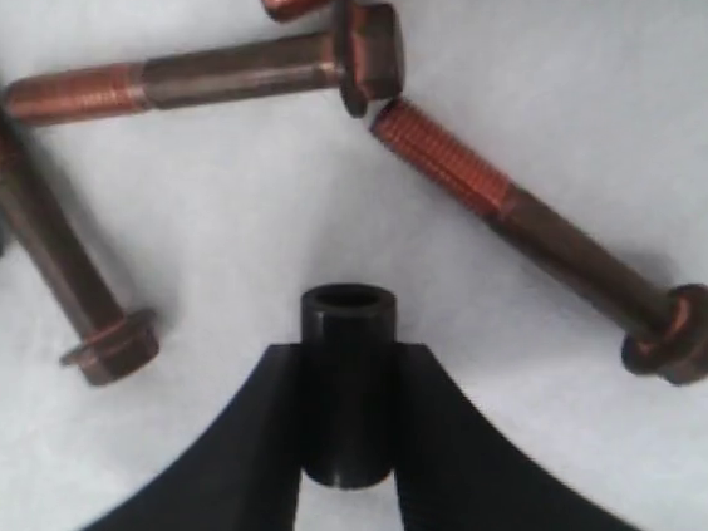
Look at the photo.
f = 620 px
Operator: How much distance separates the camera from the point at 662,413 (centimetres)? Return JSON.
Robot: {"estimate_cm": 14.8}
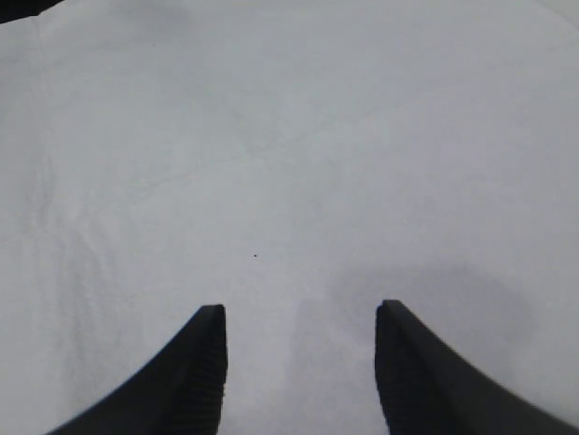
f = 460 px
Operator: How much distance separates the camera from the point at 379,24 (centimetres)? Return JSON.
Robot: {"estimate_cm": 33.2}
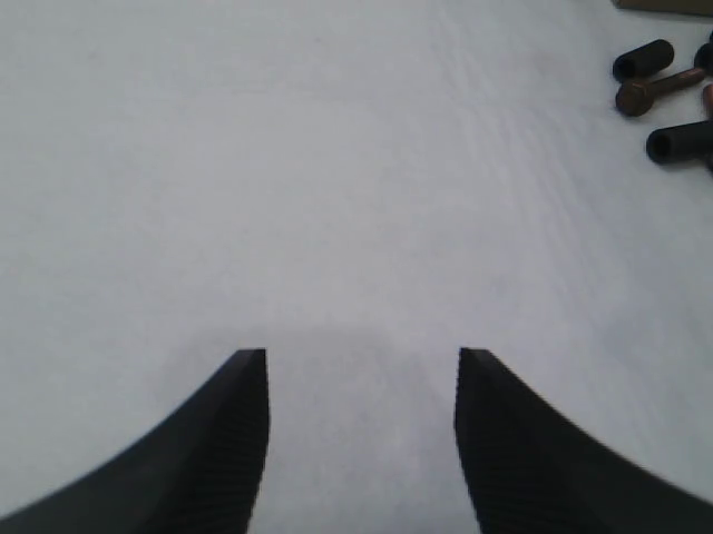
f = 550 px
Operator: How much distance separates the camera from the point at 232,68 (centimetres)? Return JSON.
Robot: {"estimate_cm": 28.6}
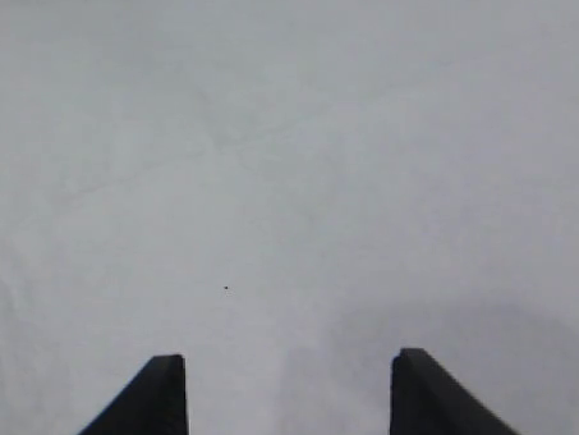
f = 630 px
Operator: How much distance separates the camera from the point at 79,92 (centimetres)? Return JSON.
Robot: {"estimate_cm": 31.7}
